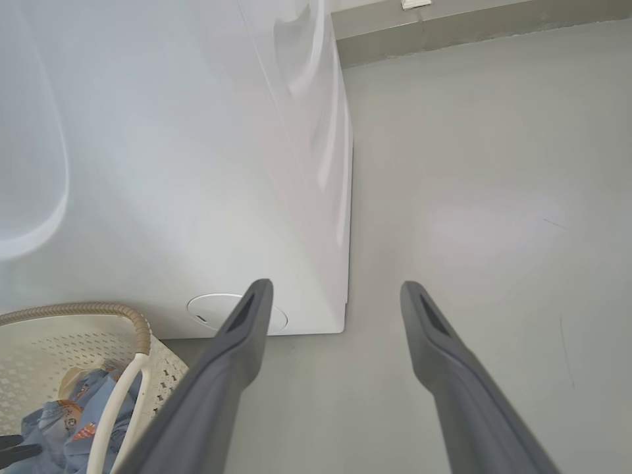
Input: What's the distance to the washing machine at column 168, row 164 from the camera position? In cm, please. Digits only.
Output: 19.2
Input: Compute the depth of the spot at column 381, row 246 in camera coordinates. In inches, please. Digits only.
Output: 18.1
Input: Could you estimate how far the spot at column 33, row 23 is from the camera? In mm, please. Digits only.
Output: 135
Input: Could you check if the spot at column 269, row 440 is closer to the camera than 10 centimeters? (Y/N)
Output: N
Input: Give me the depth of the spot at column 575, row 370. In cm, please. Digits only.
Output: 30.3
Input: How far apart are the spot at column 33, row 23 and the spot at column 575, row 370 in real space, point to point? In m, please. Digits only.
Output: 0.467
